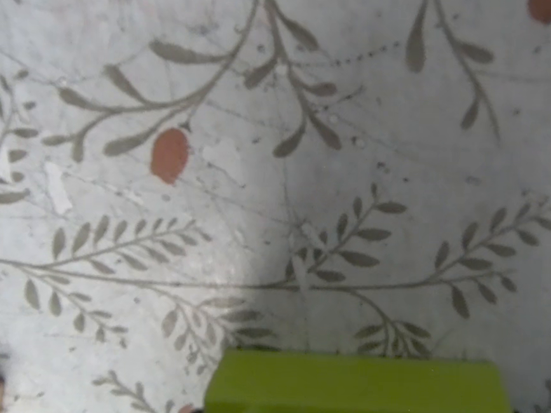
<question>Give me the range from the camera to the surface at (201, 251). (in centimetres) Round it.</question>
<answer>10 centimeters.</answer>
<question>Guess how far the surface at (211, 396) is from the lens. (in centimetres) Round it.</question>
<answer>9 centimeters.</answer>
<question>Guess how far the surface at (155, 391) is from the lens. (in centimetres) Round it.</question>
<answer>11 centimeters.</answer>
